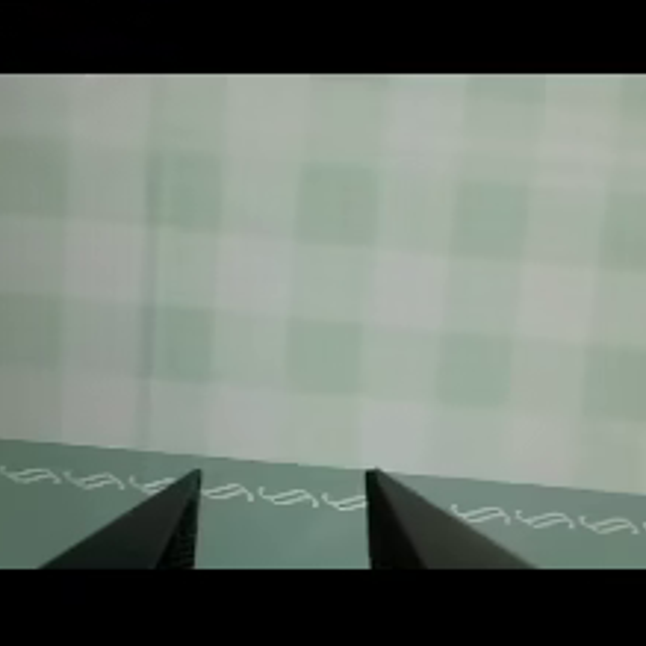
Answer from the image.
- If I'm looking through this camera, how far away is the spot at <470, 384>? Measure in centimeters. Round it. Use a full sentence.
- The camera sees the spot at <470, 384> at a depth of 37 centimeters.
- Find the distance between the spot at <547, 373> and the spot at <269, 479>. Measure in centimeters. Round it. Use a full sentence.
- The direct distance between the spot at <547, 373> and the spot at <269, 479> works out to 16 centimeters.
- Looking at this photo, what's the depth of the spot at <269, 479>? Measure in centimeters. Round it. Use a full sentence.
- Measured from the camera, the spot at <269, 479> is 36 centimeters away.
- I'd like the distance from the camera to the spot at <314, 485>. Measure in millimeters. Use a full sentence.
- The spot at <314, 485> is at a depth of 365 millimeters.
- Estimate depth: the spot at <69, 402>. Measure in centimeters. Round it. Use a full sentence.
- Seen from the camera, the spot at <69, 402> lies at a depth of 35 centimeters.
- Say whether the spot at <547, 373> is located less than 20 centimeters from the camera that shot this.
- No
